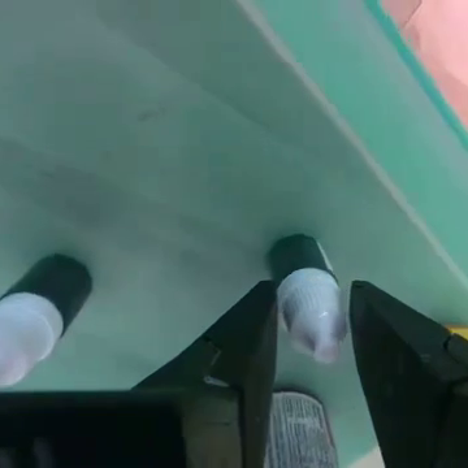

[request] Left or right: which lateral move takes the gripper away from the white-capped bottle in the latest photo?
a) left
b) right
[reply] b)
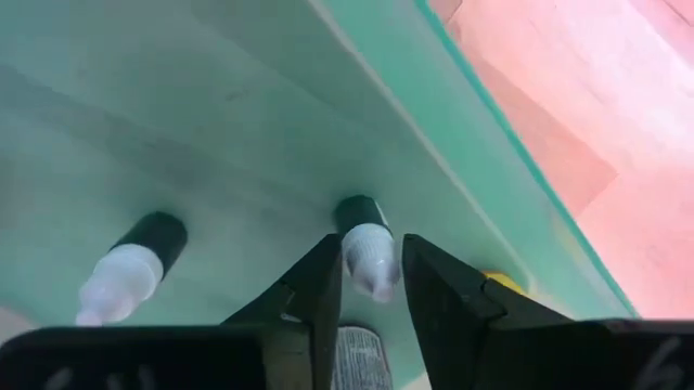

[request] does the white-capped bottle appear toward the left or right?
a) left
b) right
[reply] a)
